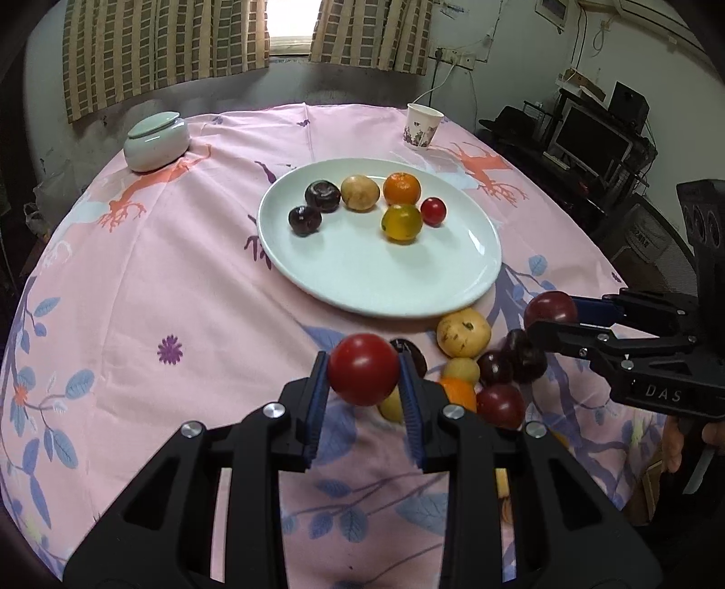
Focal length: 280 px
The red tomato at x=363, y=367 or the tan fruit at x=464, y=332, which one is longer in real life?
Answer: The tan fruit.
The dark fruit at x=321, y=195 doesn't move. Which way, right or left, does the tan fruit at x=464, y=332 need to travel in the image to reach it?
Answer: Left.
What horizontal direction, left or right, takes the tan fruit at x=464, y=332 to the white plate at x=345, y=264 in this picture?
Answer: Left.
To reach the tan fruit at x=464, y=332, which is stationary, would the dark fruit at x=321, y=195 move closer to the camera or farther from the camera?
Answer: Closer.
